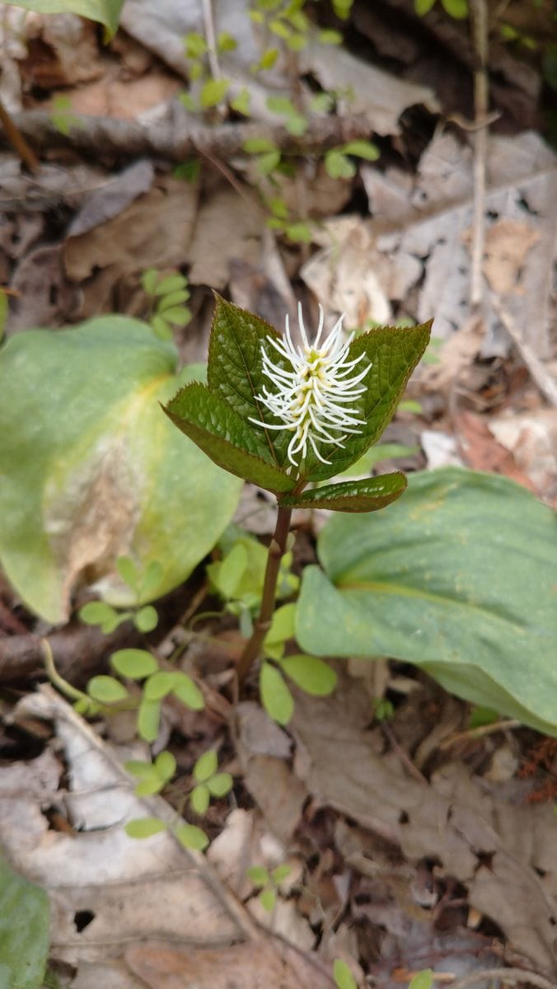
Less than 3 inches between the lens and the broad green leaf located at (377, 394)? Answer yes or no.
no
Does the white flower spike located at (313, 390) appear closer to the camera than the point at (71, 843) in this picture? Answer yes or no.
yes
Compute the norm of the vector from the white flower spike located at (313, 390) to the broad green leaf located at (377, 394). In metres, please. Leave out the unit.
0.014
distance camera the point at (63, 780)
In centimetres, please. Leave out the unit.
26.3
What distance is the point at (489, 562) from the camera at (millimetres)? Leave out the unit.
262
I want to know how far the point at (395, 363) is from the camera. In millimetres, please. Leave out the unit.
175
